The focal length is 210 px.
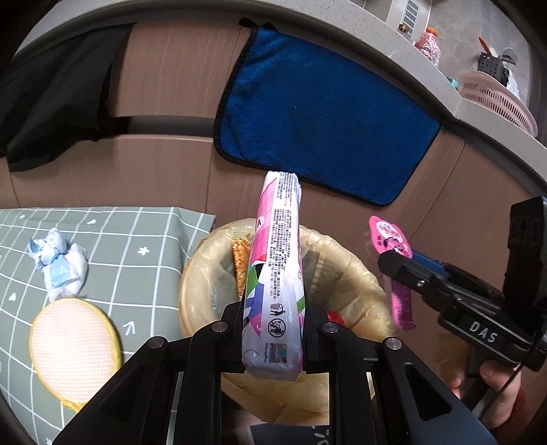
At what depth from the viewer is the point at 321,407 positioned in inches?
4.54

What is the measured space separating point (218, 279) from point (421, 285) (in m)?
0.172

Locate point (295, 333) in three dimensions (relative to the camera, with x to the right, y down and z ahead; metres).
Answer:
(0.008, 0.040, 0.076)

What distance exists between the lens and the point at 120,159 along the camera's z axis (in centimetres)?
21.7

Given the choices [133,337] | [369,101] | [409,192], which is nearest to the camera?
[133,337]

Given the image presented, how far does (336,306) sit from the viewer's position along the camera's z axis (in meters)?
0.284

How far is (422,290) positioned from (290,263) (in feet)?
0.317

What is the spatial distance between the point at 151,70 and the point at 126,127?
0.269 feet

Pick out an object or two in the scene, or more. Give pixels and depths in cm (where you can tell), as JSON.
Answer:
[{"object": "pink basket", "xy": [495, 99]}, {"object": "green checked cloth", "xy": [136, 239], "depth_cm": 22.1}, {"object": "blue towel", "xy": [321, 119], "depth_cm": 24.6}, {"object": "bin", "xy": [194, 274], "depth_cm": 18.6}]

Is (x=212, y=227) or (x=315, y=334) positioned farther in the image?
(x=212, y=227)

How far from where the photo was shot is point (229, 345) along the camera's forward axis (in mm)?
72

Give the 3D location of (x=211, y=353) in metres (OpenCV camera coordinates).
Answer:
(-0.021, 0.041, 0.061)

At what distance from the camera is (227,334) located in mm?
74

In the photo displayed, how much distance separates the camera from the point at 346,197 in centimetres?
35.5

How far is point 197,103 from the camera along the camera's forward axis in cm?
20.5

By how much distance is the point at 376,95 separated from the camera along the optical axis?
0.231 metres

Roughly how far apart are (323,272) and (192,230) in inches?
7.86

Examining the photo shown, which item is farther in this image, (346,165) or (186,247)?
(346,165)
